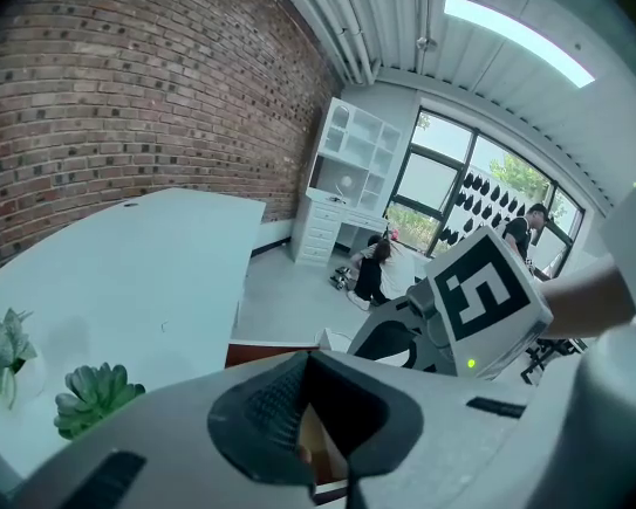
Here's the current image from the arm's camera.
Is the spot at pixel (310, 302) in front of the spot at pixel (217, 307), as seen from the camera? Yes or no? no
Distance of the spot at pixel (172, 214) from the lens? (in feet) 1.7 feet
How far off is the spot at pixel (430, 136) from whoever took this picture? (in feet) 7.4 feet
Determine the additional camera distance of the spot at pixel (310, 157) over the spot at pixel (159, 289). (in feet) 6.3 feet
